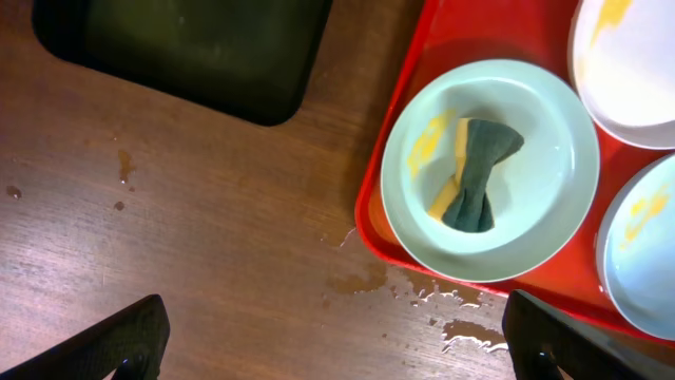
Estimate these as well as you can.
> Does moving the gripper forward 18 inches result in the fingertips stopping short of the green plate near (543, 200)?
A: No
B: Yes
A
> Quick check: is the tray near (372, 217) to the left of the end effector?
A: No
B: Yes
A
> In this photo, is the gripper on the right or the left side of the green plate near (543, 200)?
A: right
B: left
B
